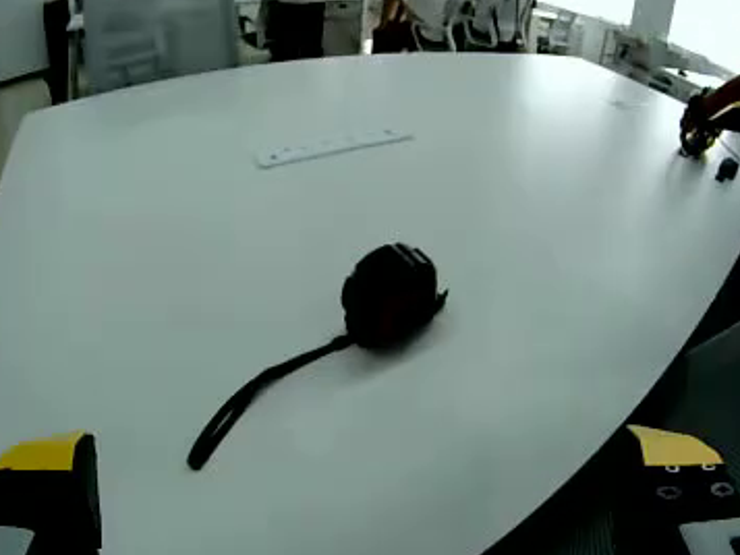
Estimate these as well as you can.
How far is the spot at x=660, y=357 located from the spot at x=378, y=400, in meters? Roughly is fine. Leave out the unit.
0.30
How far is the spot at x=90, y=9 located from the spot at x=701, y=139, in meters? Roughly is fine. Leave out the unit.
1.69
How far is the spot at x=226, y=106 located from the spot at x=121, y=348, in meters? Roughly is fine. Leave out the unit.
0.63
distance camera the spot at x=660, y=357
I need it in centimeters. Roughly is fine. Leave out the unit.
39
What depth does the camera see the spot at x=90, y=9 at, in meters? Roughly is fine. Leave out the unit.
0.87
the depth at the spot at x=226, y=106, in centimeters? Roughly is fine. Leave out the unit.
83
